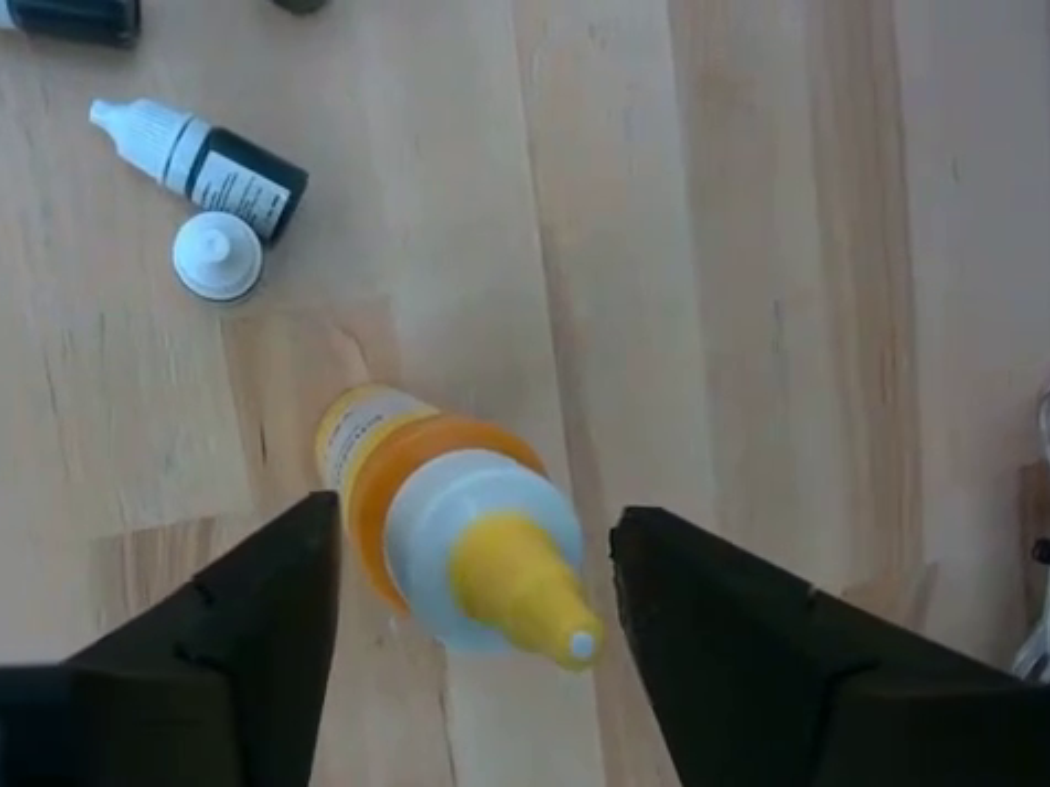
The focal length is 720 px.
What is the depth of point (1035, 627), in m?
0.238
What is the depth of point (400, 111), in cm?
18.1
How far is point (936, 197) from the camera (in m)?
0.224
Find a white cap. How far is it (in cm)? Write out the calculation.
Position in the image: (217, 241)
Opposite edges: (173, 256), (261, 256)
Size in the image = 261 - 173 = 88 px
Physical size: about 1.7 cm
Depth = focal length * physical size / size in the image = 720 * 1.7 / 88 = 13.9 cm
